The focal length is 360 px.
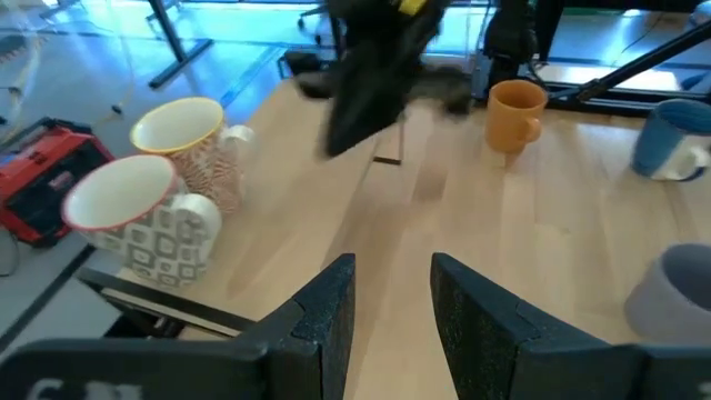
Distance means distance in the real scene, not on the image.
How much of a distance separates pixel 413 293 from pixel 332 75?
0.298 m

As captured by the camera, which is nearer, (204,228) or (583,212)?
(204,228)

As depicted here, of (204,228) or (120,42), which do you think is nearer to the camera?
(204,228)

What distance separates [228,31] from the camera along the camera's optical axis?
303.8cm

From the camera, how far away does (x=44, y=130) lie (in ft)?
5.296

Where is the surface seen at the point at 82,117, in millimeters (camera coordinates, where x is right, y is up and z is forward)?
(-1773, 557, 2283)

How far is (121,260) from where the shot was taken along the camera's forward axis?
0.286 metres

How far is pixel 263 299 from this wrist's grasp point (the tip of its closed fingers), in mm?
242

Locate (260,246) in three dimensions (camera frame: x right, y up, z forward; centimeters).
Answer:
(-9.9, -4.3, 36.3)

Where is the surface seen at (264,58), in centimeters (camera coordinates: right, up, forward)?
(-70.1, 108.7, 267.1)

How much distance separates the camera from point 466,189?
1.971 feet

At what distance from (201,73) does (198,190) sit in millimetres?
2605

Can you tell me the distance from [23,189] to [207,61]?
63.54 inches

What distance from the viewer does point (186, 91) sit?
241.3cm

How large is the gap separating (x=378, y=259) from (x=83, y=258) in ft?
5.428

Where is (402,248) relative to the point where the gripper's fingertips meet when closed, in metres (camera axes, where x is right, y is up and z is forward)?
(0.054, -0.046, 0.420)

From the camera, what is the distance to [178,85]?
8.137 ft

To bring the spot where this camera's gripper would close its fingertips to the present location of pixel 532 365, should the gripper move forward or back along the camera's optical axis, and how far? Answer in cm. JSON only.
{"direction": "back", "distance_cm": 5.5}

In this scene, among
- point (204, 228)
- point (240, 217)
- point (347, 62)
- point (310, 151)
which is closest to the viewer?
point (204, 228)

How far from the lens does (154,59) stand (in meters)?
2.789

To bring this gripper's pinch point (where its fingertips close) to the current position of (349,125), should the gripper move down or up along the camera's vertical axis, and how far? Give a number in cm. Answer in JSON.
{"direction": "up", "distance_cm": 8.6}

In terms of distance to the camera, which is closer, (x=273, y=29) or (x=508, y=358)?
(x=508, y=358)

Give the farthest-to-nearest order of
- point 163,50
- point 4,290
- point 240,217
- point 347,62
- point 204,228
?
point 163,50
point 4,290
point 240,217
point 347,62
point 204,228

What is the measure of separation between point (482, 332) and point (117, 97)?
9.777 ft

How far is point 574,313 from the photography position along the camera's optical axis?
0.445m

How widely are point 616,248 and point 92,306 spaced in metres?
1.722

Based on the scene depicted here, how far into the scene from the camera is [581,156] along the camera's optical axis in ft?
2.086
